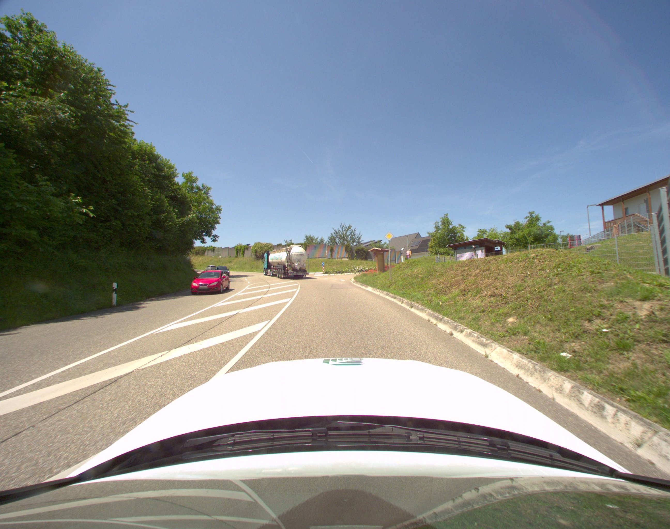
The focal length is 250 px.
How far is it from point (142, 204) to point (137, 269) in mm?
4783

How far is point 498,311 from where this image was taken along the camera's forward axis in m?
5.29

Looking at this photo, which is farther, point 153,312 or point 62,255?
point 62,255

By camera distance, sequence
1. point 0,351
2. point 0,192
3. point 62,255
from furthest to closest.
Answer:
point 62,255 → point 0,192 → point 0,351

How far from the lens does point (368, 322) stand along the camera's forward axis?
6.48m

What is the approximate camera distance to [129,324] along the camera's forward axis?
722cm

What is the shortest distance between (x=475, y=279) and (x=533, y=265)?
5.51 ft

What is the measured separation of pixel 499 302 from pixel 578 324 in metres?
1.99

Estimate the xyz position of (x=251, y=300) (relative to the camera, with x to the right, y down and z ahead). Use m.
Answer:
(-4.12, 1.70, 11.67)

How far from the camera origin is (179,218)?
83.7 ft

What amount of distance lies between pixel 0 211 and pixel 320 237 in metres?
57.3

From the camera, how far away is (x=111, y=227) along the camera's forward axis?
48.8 ft

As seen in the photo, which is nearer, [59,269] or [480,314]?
[480,314]

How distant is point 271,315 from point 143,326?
11.1ft

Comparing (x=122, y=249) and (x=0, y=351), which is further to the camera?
(x=122, y=249)

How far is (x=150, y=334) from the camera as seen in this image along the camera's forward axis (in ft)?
19.2

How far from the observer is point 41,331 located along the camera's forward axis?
6530 millimetres

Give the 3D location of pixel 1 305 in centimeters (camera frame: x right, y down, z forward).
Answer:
(-1054, 130, 782)

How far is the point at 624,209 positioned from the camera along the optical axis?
31.1 metres

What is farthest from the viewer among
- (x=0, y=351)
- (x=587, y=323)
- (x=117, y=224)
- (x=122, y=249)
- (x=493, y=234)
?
(x=493, y=234)

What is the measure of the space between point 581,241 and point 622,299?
8148 mm

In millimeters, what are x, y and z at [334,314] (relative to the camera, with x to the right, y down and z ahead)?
(-147, 1541, 7612)

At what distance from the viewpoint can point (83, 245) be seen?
13.8 m
